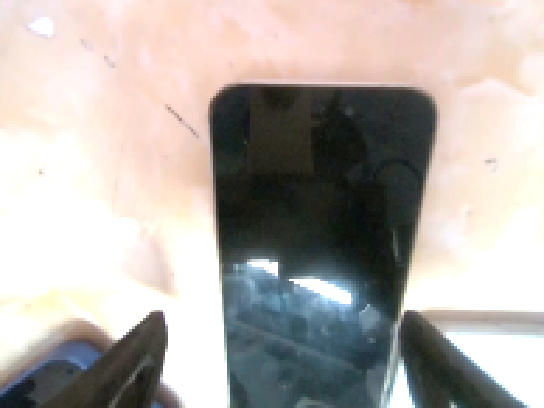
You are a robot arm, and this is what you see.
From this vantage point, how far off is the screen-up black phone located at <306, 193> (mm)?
90
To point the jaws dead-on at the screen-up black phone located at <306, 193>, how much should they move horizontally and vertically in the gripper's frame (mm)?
right by 10 / up by 44
